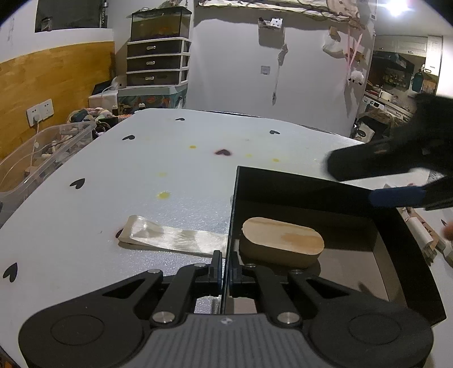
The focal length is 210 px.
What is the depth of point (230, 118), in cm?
57.0
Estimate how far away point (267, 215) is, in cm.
24.4
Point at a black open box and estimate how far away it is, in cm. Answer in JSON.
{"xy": [317, 182], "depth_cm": 22.2}
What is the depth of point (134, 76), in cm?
95.2
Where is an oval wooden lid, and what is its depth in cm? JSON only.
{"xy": [282, 242], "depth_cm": 20.2}
